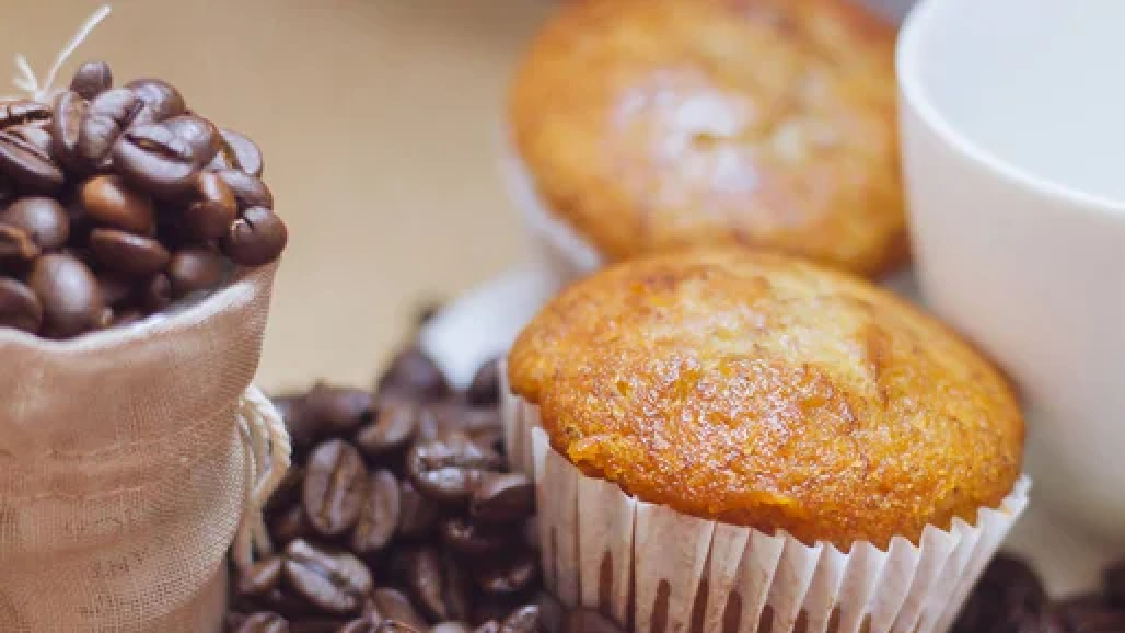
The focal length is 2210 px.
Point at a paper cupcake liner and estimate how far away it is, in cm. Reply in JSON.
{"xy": [751, 577], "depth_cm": 25.1}
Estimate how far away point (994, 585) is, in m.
0.283
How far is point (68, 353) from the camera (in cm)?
21.6
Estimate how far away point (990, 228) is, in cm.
26.7
